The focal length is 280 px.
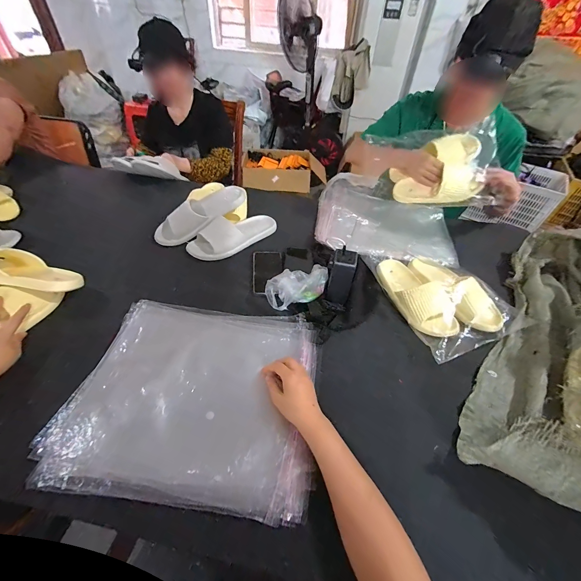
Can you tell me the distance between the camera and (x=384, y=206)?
0.89 m

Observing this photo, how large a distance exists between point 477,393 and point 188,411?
1.721ft

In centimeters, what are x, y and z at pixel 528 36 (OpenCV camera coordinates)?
(58.5, -62.4, 67.9)

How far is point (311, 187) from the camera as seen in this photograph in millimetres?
2386

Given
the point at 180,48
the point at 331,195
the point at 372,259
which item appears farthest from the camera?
the point at 180,48

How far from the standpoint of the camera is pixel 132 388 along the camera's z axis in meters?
0.49

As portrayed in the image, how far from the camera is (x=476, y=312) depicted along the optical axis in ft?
1.97

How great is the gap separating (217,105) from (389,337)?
1325mm

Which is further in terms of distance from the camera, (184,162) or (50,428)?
(184,162)

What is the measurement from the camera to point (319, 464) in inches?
15.79

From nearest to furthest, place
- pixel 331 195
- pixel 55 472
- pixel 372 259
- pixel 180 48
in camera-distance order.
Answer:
1. pixel 55 472
2. pixel 372 259
3. pixel 331 195
4. pixel 180 48

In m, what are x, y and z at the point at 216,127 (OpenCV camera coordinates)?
(-0.361, -0.798, 1.354)

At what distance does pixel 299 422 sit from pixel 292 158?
8.328ft

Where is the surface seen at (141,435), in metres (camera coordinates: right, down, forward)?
(-0.234, 0.228, 0.433)

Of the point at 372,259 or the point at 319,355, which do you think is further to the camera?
the point at 372,259

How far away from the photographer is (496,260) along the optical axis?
0.84m

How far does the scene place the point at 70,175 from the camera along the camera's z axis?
1.04 meters

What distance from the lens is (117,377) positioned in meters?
0.50

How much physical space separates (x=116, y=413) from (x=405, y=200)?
89.4cm

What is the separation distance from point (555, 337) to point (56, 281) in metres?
1.10

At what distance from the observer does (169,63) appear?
115.4 centimetres

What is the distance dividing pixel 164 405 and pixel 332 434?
0.28 meters

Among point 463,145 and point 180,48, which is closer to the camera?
point 463,145
